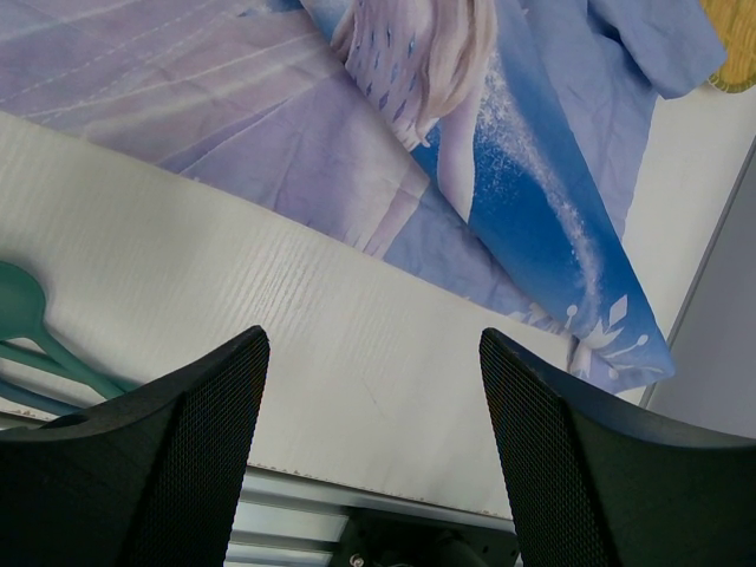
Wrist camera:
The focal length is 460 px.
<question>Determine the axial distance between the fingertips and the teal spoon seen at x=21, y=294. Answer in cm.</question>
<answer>Around 5.5 centimeters</answer>
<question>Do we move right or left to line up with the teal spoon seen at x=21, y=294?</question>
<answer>Left</answer>
